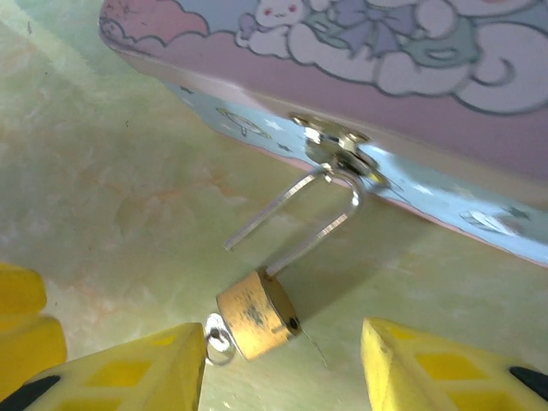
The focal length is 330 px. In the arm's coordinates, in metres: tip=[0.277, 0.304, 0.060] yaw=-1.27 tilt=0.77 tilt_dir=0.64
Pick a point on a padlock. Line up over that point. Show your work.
Padlock: pixel (255, 313)
Where the gripper would land: (319, 324)
Error right in the image ≈ -0.021 m
Error up in the image ≈ 0.006 m
Image right, in the arm's axes = (cos(yaw), sin(yaw)) = (cos(-1.27), sin(-1.27)) = (0.296, -0.955)
Image up, in the arm's axes = (-sin(yaw), cos(yaw)) = (0.955, 0.296)
Move = error right × image right + error up × image up = -0.021 × (0.296, -0.955) + 0.006 × (0.955, 0.296) = (0.000, 0.022) m
Goal = tip + move = (0.277, 0.304) + (0.000, 0.022) = (0.277, 0.326) m
Distance to move = √(0.000² + 0.022²) = 0.022 m
Lined up before moving (within 0.02 m)? 0.022 ≥ 0.02, so no
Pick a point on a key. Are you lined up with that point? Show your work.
Key: pixel (216, 334)
Where the gripper would land: (319, 324)
Error right in the image ≈ -0.047 m
Error up in the image ≈ -0.003 m
Image right, in the arm's axes = (cos(yaw), sin(yaw)) = (cos(-1.27), sin(-1.27)) = (0.296, -0.955)
Image up, in the arm's axes = (-sin(yaw), cos(yaw)) = (0.955, 0.296)
Move = error right × image right + error up × image up = -0.047 × (0.296, -0.955) + (-0.003) × (0.955, 0.296) = (-0.017, 0.044) m
Goal = tip + move = (0.277, 0.304) + (-0.017, 0.044) = (0.260, 0.348) m
Distance to move = √((-0.017)² + 0.044²) = 0.047 m
Lined up (within 0.02 m)? 0.047 ≥ 0.02, so no
